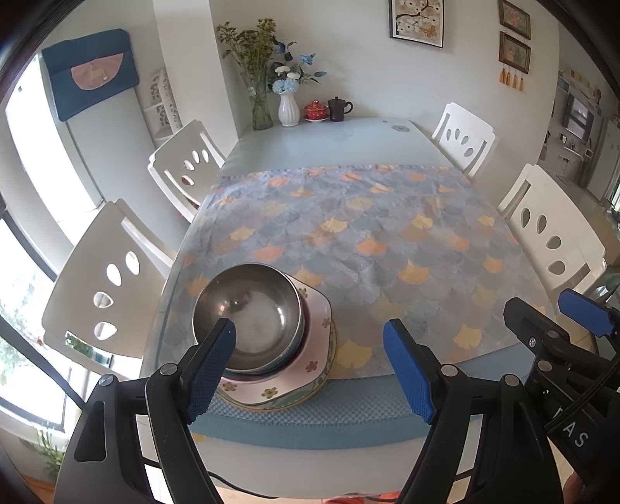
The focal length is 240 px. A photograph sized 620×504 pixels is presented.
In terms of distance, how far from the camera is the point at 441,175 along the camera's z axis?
0.604 meters

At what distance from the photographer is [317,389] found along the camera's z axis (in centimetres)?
26.1

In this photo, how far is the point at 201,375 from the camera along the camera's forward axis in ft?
0.250

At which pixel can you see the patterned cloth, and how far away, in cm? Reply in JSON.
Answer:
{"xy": [368, 240], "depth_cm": 45.3}

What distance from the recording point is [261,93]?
0.837m

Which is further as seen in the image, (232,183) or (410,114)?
(410,114)

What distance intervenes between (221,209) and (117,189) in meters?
0.738

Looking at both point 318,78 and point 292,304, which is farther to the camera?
point 318,78

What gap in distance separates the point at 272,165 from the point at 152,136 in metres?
0.878

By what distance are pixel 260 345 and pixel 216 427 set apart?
16.5cm

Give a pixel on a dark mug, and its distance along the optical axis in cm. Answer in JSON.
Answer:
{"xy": [339, 108], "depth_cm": 90.2}

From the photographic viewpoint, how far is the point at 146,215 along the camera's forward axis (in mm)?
1047

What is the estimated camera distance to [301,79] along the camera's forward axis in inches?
31.89

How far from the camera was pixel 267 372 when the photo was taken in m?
0.211

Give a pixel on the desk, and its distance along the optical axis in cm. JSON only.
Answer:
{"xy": [350, 139], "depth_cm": 79.9}

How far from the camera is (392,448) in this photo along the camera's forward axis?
0.737 feet

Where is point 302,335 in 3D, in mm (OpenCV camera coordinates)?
(-5, 80, 239)

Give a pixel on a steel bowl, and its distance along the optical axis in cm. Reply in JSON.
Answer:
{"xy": [248, 310], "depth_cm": 26.4}

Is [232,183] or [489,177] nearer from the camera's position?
[232,183]

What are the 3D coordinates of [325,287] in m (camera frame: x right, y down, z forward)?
(0.030, 0.048, 0.394)

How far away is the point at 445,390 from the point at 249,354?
0.684ft

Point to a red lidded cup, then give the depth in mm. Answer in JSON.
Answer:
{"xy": [316, 110], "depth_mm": 899}
